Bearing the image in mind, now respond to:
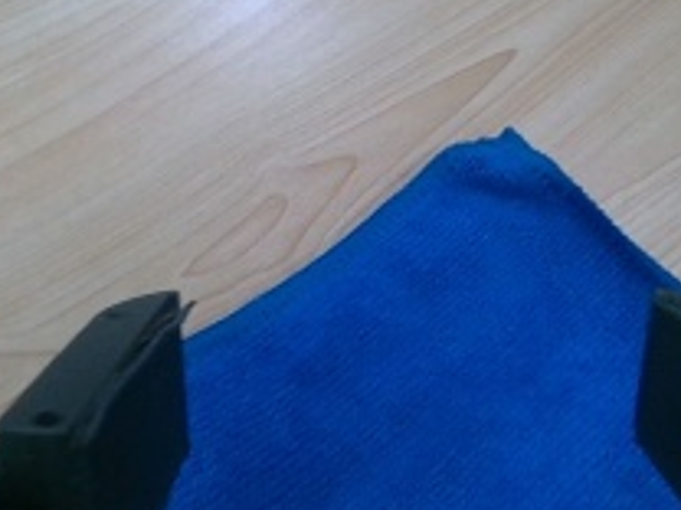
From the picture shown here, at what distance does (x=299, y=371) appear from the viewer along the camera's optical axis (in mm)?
172

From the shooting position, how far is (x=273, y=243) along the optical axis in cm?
19.7

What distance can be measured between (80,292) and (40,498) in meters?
0.126

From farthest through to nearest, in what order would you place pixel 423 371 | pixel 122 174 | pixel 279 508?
pixel 122 174 → pixel 423 371 → pixel 279 508

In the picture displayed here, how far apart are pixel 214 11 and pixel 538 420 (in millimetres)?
172

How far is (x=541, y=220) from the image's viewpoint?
19.8 cm

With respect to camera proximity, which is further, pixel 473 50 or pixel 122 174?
pixel 473 50

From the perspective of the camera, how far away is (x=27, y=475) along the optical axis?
0.219 ft

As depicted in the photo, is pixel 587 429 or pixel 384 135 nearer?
pixel 587 429

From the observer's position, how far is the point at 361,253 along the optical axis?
192 mm

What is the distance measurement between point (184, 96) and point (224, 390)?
0.338 feet

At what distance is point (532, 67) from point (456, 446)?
13.4 centimetres

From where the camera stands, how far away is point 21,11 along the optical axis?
9.61 inches

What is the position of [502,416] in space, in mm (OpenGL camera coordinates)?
(39, -39, -169)

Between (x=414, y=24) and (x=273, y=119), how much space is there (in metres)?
0.064

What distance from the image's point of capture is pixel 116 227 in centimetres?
19.8

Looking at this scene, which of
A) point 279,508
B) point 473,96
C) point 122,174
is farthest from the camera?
point 473,96

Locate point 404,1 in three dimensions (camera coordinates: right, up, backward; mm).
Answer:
(22, 88, -253)

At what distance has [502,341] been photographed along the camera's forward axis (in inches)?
7.09

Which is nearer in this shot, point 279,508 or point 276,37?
point 279,508

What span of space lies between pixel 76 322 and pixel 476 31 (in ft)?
0.527

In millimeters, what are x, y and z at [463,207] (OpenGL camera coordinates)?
(34, 13, -201)

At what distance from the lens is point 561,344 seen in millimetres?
180
